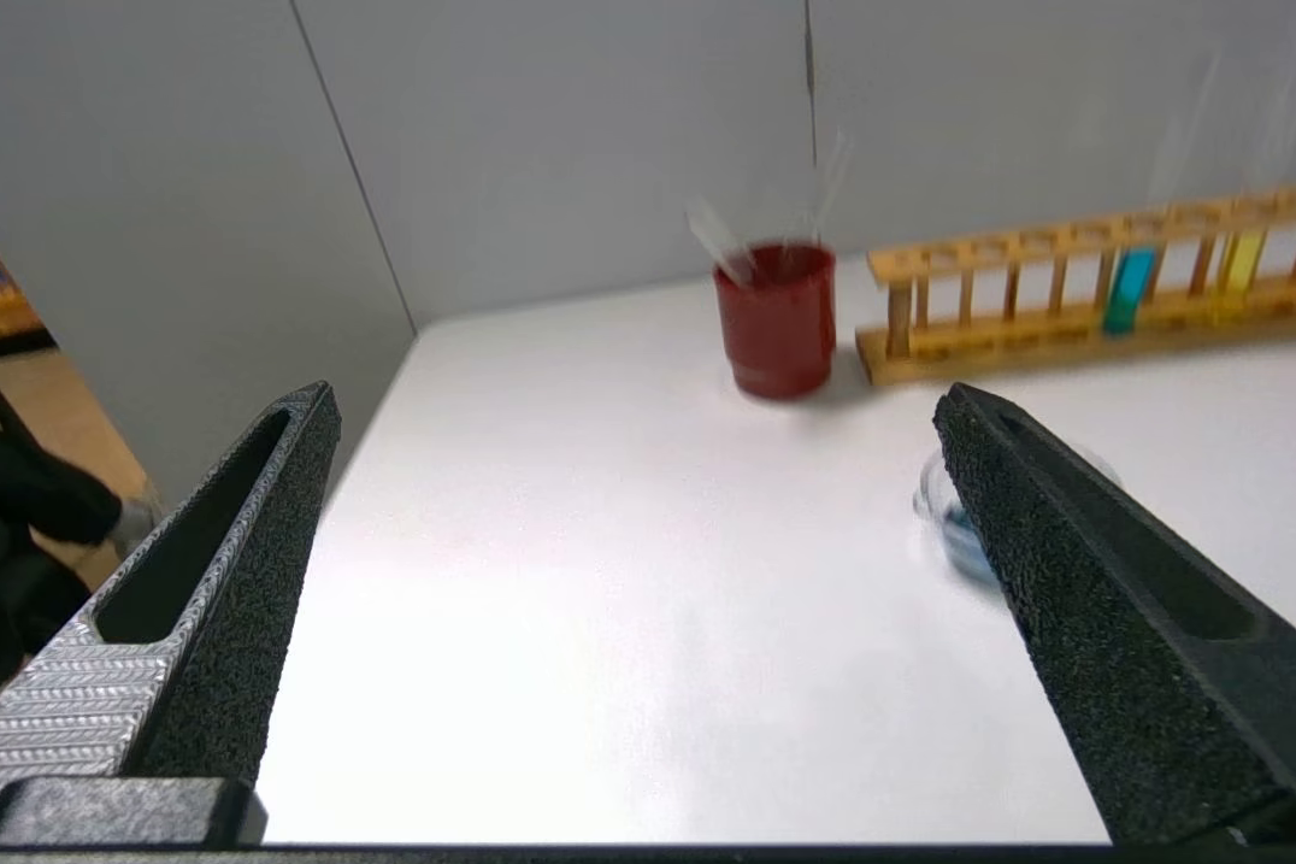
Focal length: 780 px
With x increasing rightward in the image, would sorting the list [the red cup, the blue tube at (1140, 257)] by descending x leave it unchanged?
No

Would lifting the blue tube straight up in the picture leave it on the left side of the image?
No

